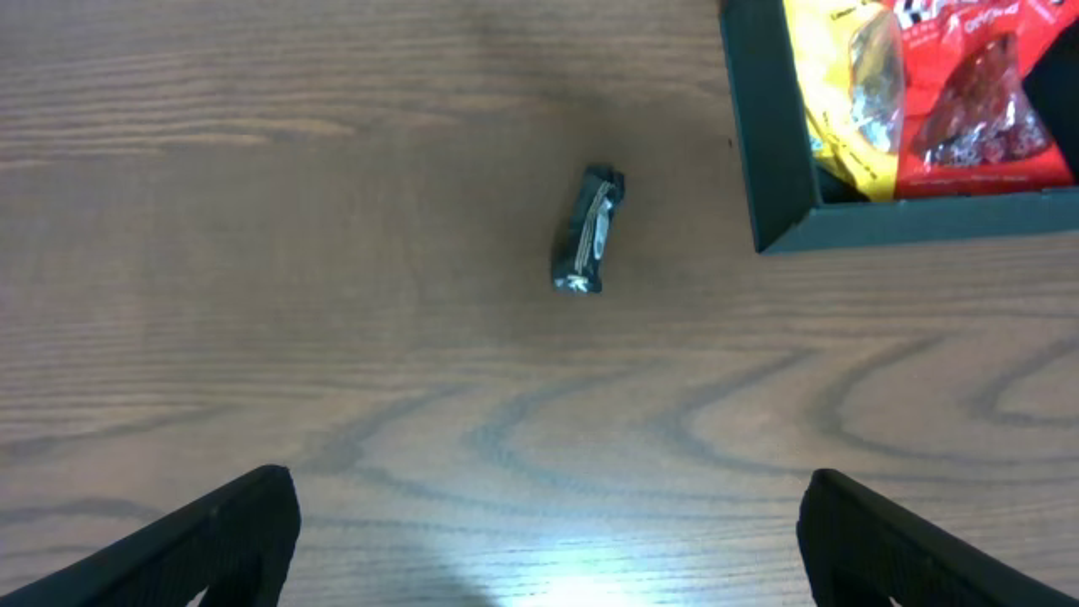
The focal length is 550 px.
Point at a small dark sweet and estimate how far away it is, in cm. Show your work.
Pixel: (579, 253)
Edges: (573, 292), (603, 166)
Apparent span = √((603 − 573)² + (292 − 166)²) = 130 px
Real span ≈ 8.4 cm
Distance = focal length × real span ÷ apparent span = 550 × 8.4 ÷ 130 = 35.5 cm
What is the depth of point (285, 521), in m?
0.09
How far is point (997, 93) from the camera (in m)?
0.32
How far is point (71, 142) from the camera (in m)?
0.38
